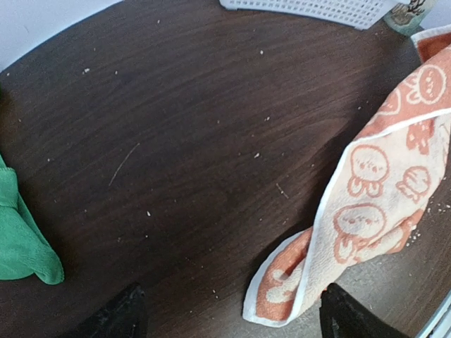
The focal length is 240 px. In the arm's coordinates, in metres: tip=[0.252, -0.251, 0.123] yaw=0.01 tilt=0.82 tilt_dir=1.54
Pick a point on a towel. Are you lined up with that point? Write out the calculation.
Towel: pixel (387, 175)
Where the gripper would land if lowered vertically: (227, 283)
Gap right in the picture ≈ 0.164 m
Gap up in the picture ≈ 0.095 m
Picture right, in the arm's axes = (cos(yaw), sin(yaw)) = (cos(0.01), sin(0.01)) = (1.000, 0.010)
Picture up, in the arm's axes = (-sin(yaw), cos(yaw)) = (-0.010, 1.000)
Move = gap right × picture right + gap up × picture up = 0.164 × (1.000, 0.010) + 0.095 × (-0.010, 1.000) = (0.163, 0.097) m
New position = tip + move = (0.252, -0.251) + (0.163, 0.097) = (0.415, -0.154) m
Length of the move = √(0.163² + 0.097²) = 0.190 m
Lined up (within 0.02 m)? 0.190 ≥ 0.02, so no
